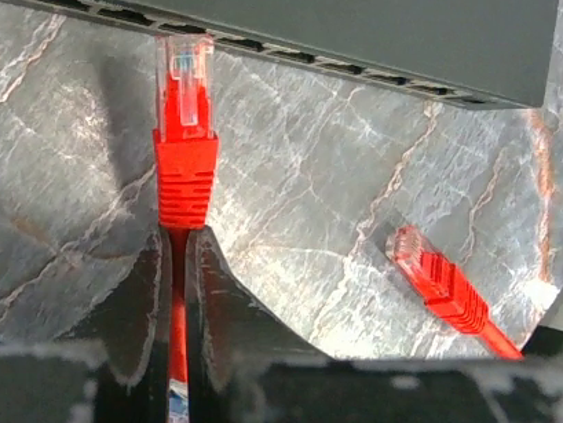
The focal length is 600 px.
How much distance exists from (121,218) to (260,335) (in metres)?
0.07

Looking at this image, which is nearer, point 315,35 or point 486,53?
point 315,35

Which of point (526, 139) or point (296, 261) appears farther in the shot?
point (526, 139)

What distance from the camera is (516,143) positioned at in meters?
0.21

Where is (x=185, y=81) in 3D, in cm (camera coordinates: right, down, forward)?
(-1.9, -2.6, 11.7)

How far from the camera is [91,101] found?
5.48 inches

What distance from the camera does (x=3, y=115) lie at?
13.0 centimetres

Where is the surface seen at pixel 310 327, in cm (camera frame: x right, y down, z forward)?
(0.7, 3.3, 17.7)

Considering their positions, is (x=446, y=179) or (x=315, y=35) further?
(x=446, y=179)

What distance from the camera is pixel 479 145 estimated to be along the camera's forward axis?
0.20 meters

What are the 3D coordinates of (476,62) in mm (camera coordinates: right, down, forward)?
(50, -39, 162)

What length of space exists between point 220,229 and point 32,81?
0.201 ft

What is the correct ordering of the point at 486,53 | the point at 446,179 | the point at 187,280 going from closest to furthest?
1. the point at 187,280
2. the point at 486,53
3. the point at 446,179

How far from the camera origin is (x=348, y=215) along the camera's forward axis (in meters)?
0.18

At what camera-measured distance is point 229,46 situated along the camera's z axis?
0.15m

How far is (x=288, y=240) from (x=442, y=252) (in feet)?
0.18

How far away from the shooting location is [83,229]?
0.14m

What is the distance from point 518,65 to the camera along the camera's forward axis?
169mm

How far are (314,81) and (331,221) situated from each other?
0.04 metres

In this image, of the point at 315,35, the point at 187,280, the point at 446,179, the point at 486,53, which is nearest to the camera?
the point at 187,280

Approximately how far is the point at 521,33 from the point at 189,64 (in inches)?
3.87

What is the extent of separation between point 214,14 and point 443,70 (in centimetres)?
6.4

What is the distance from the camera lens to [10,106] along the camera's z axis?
0.428 ft
